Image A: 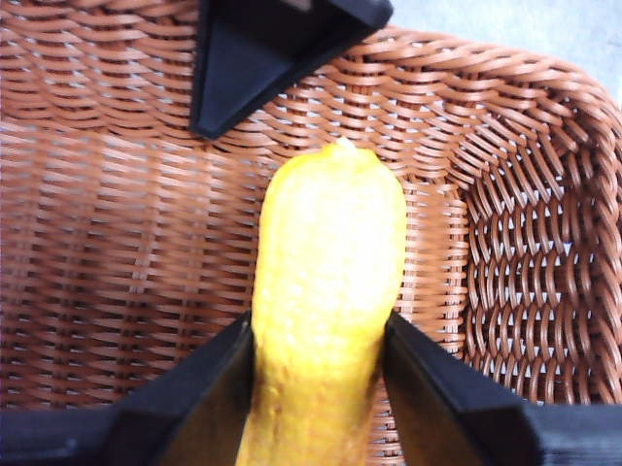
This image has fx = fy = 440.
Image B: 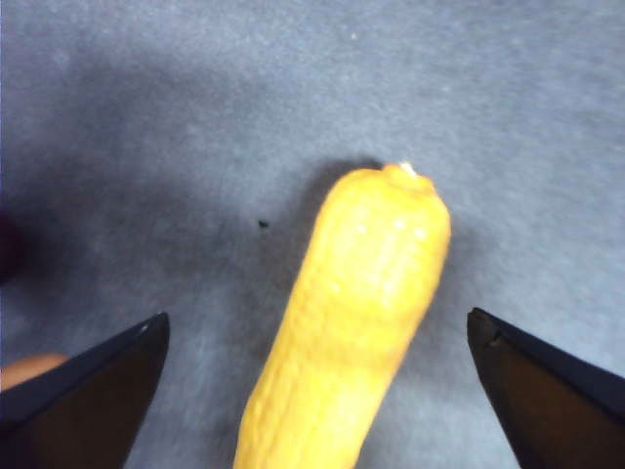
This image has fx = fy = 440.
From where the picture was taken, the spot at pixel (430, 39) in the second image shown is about 16.2cm away.
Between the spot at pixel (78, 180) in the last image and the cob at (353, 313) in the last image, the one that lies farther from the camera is the spot at pixel (78, 180) in the last image.
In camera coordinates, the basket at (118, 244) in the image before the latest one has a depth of 18.7cm.
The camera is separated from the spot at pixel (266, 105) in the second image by 17.0cm.
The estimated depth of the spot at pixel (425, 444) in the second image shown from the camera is 16.3cm.
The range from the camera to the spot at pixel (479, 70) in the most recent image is 16.0cm.
